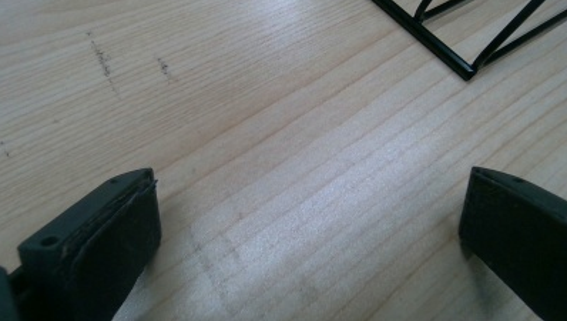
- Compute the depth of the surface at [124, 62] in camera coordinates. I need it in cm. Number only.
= 12.9
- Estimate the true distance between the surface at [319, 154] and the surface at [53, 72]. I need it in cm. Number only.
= 11.6
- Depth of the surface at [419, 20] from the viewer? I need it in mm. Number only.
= 136
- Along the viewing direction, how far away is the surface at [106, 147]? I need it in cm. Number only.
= 11.1
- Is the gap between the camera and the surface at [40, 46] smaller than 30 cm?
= Yes
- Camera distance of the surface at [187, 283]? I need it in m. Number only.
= 0.091
